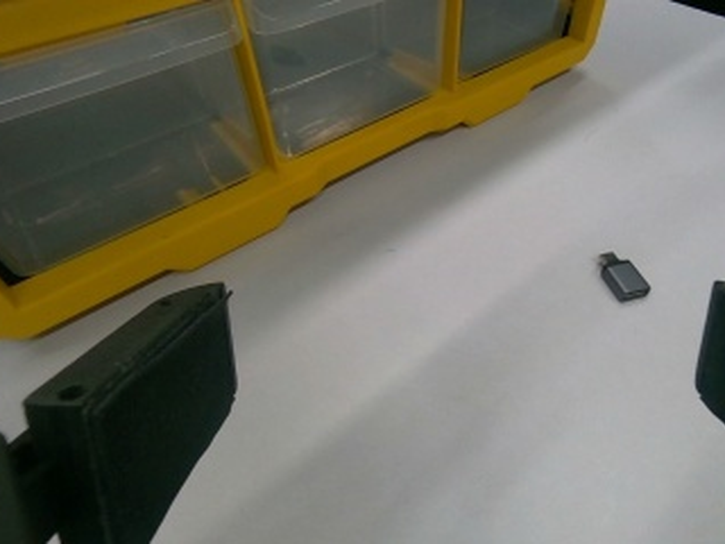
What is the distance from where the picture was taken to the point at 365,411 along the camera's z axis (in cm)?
18.6

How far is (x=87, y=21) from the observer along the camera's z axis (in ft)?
0.539

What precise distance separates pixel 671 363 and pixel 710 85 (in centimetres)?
25.6

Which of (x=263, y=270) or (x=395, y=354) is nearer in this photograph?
(x=395, y=354)

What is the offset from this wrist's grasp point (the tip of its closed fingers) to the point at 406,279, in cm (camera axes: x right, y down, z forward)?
(0.0, -0.4, 11.6)

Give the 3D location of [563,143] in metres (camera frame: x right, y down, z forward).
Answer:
(0.124, -0.079, 0.292)

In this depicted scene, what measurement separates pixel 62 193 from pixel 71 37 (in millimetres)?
61

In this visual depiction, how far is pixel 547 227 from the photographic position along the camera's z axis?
9.61 inches

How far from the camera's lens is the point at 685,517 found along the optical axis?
0.150 meters

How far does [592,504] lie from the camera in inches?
6.15

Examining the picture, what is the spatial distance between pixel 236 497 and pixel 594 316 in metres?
0.158

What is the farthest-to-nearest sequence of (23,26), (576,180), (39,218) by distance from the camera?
(576,180), (39,218), (23,26)

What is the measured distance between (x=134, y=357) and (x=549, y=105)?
1.056ft

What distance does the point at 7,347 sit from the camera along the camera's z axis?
8.64 inches

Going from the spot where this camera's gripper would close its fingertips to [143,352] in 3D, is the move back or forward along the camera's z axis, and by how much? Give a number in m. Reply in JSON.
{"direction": "back", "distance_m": 0.041}

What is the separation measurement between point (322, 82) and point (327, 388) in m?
0.144

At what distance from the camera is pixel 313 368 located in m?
0.200

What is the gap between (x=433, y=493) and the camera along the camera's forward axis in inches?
6.45

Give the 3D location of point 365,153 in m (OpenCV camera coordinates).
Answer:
(0.003, -0.065, 0.269)

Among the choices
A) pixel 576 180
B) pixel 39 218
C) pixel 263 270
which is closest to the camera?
pixel 39 218

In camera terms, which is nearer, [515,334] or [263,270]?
[515,334]

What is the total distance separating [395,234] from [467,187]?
0.055 m

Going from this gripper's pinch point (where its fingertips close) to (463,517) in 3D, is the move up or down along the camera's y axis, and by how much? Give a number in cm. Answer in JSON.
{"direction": "down", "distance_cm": 7.3}

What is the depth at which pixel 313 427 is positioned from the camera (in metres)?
0.183

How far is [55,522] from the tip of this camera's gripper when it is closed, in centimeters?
7.9

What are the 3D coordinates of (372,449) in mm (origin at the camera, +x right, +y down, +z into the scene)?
(4, 63, 176)

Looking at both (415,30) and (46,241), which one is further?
(415,30)
